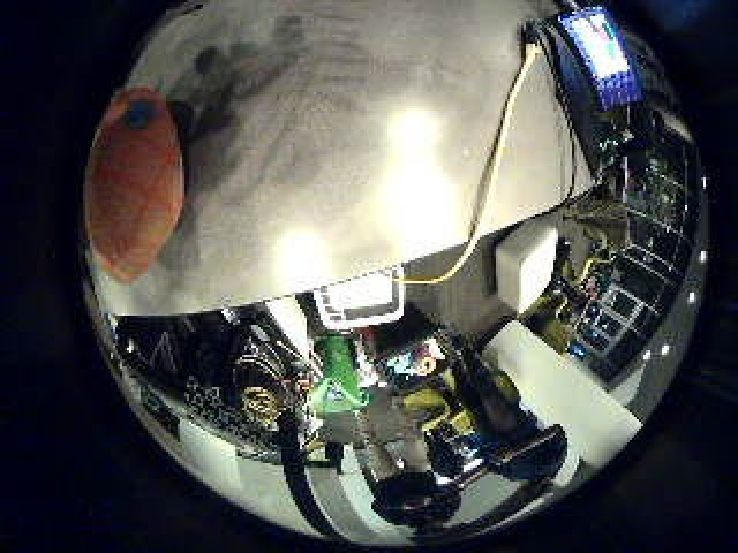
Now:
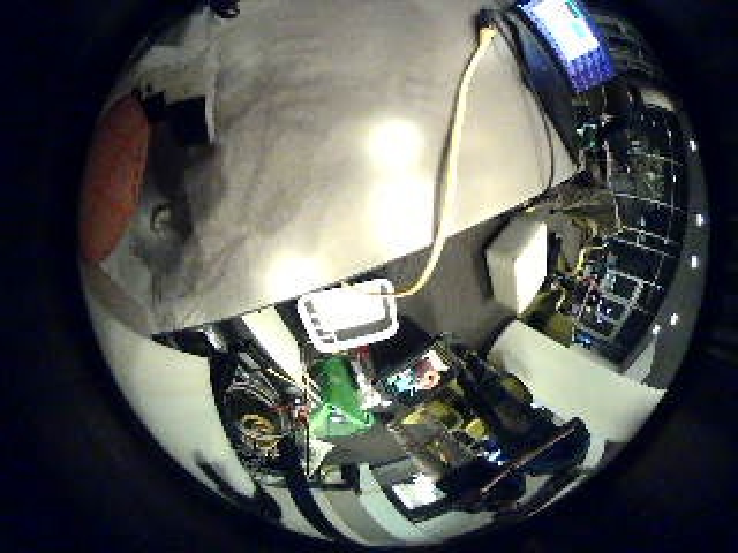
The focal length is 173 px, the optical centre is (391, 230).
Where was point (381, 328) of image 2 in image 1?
[387, 311]
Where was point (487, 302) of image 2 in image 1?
[490, 299]
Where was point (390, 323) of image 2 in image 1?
[397, 308]
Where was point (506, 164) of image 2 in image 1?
[534, 173]
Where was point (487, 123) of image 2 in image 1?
[524, 135]
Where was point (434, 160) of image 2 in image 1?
[479, 163]
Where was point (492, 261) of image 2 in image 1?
[500, 259]
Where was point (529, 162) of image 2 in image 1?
[553, 172]
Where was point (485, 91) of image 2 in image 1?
[525, 105]
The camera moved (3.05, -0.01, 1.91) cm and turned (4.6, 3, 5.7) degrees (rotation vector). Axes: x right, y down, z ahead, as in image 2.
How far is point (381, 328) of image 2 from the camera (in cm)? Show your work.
Same point in image 1: (387, 311)
Lens distortion: too large to triangulate
Depth by eye ≈ 73.0 cm
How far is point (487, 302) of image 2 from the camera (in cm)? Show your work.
Same point in image 1: (490, 299)
Lens distortion: too large to triangulate
Depth by eye ≈ 134.7 cm
